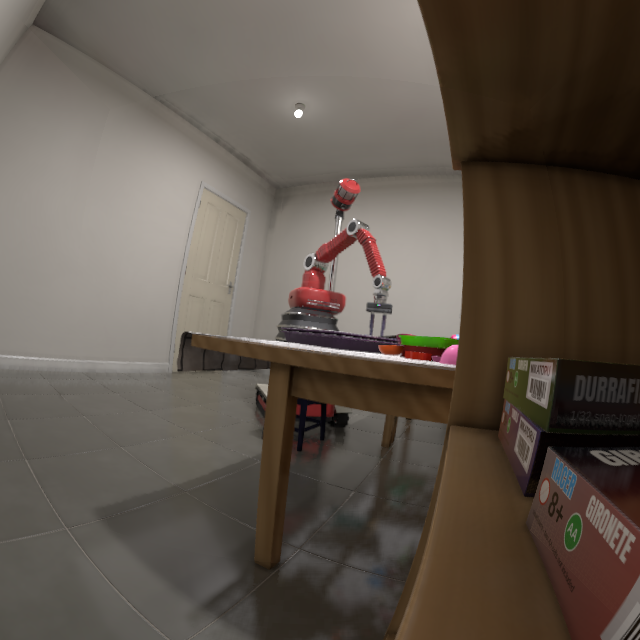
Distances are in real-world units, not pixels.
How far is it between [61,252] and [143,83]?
1.702 meters

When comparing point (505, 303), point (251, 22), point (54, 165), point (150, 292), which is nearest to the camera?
point (505, 303)

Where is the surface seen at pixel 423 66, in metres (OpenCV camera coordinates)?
(0.774, -1.896, 1.692)

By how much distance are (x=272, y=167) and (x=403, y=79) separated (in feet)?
6.982

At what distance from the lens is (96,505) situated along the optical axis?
0.566m

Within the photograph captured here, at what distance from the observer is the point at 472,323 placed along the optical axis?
31.1 cm

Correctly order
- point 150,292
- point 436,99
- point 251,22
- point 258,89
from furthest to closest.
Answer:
1. point 150,292
2. point 258,89
3. point 436,99
4. point 251,22

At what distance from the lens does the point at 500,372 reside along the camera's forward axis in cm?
29.2

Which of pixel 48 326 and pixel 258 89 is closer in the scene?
pixel 48 326

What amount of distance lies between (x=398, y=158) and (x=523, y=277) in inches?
131.43

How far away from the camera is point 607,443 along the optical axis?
0.363 ft

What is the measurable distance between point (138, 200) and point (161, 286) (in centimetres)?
85.0

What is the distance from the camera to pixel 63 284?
1.798 metres

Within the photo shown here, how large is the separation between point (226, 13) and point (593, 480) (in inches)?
101.80

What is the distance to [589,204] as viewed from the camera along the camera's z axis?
25.4 cm

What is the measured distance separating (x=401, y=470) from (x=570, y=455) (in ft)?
4.184

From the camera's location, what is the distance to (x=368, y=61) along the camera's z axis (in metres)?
1.751

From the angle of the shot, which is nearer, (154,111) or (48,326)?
(48,326)

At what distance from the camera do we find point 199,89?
2.132 m

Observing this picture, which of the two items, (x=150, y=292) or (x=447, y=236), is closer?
(x=150, y=292)

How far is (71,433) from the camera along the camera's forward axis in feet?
3.022

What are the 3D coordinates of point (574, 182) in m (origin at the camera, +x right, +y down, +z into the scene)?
(0.311, -0.168, 0.264)

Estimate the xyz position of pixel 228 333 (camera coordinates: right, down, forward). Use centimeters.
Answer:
(-109.8, 16.2, 362.1)
